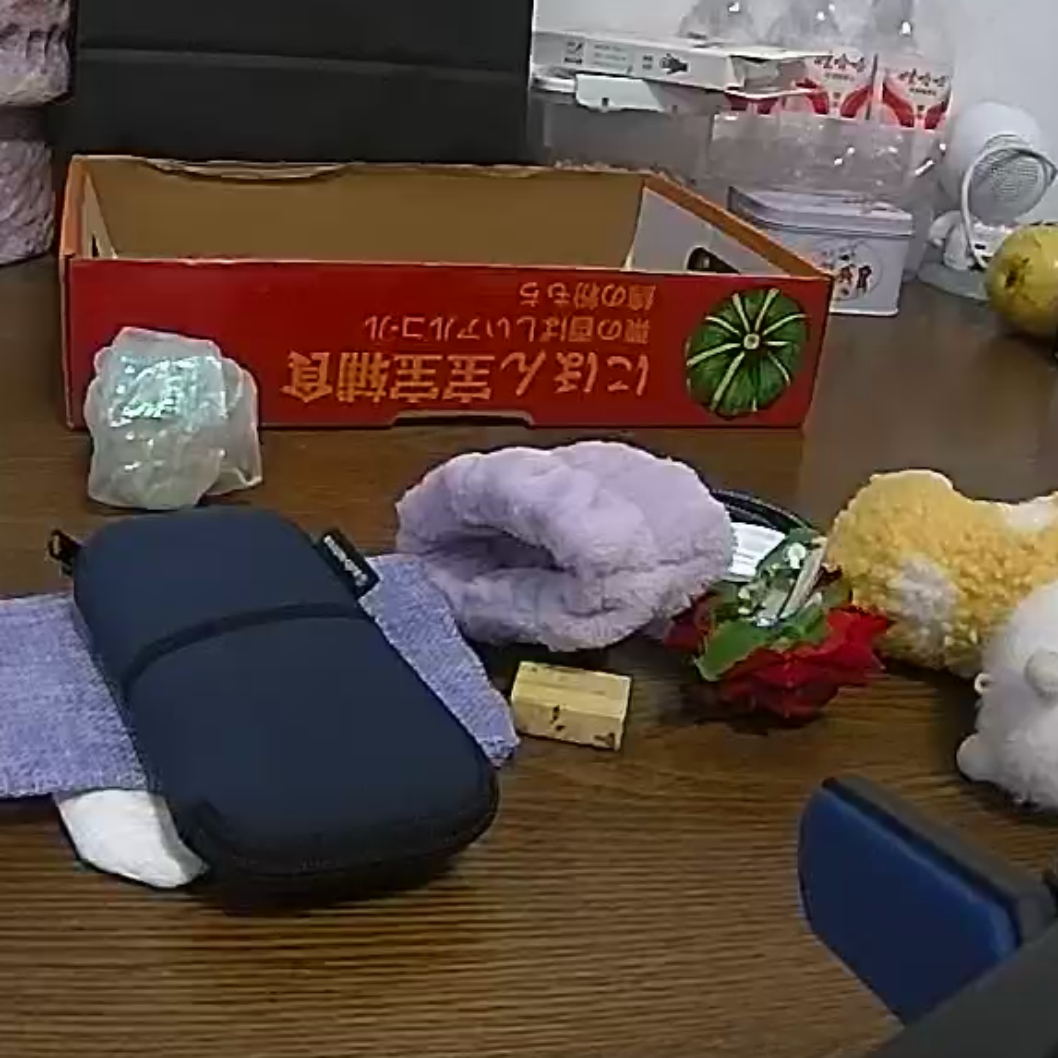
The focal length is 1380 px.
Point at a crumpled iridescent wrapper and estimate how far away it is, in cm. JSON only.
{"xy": [168, 416], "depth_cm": 45.5}
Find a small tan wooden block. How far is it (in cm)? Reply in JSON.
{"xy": [575, 702], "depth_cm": 35.8}
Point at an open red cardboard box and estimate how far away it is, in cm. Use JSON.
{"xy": [445, 338], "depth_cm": 54.7}
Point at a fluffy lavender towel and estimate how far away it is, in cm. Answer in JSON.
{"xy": [565, 551], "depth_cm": 35.2}
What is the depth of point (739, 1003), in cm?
26.9
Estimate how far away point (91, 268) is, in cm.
51.0
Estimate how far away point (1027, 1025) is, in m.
0.072
